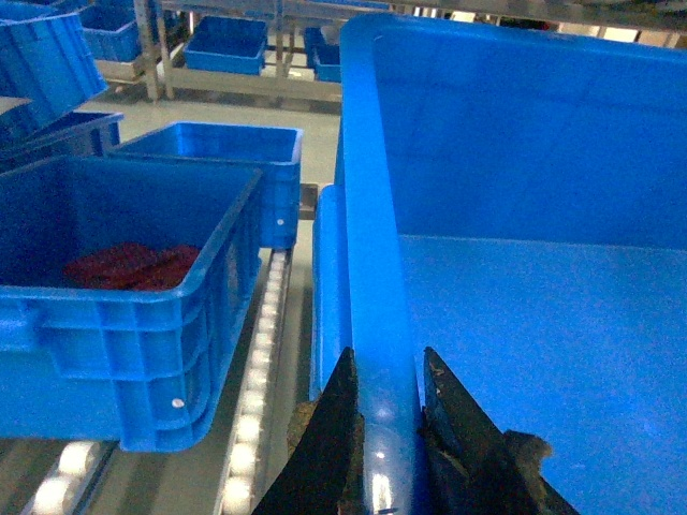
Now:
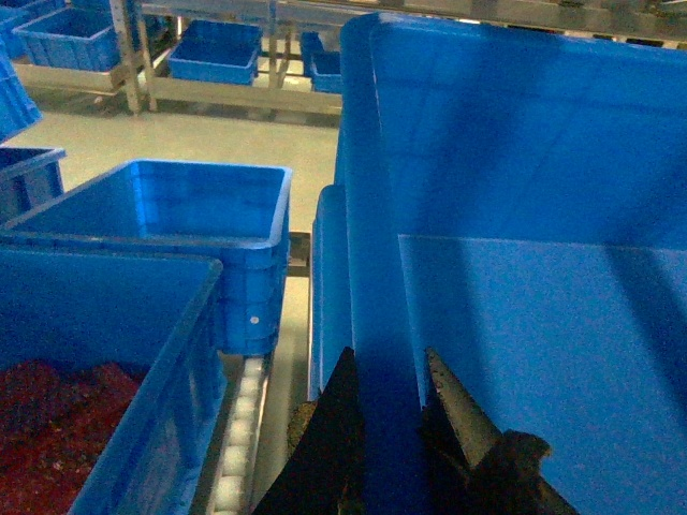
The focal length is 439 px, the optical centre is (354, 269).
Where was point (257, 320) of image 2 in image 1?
[282, 222]
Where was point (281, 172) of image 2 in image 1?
[294, 132]
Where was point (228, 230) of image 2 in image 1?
hidden
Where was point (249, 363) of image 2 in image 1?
[276, 255]
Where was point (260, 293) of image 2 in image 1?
[284, 201]
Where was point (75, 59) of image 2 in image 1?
[102, 51]
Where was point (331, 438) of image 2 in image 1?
on the gripper
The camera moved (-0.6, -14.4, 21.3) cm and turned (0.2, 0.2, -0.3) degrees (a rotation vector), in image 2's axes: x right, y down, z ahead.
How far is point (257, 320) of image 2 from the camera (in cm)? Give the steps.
In image 1: (282, 222)
Lens distortion: small
With the camera's turn undone = (282, 222) rotated by (-0.2, -0.2, 0.3) degrees = (281, 223)
Disparity in y = 223 - 320 = -97 px
Pixels from centre = 223 - 269 = -46 px
Depth = (focal length * move down - pixels from centre * move ahead) / disparity = (439 * (-14.4) - (-46) * 21.3) / (-97) = (-6321.6 - (-979.8)) / (-97) = -5341.8 / (-97) = 55.1 cm
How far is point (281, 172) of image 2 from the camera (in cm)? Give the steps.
In image 1: (294, 132)
Lens distortion: small
With the camera's turn undone = (294, 132) rotated by (-0.2, -0.2, 0.3) degrees = (293, 133)
Disparity in y = 133 - 172 = -39 px
Pixels from centre = 133 - 269 = -136 px
Depth = (focal length * move down - pixels from centre * move ahead) / disparity = (439 * (-14.4) - (-136) * 21.3) / (-39) = (-6321.6 - (-2896.8)) / (-39) = -3424.8 / (-39) = 87.8 cm
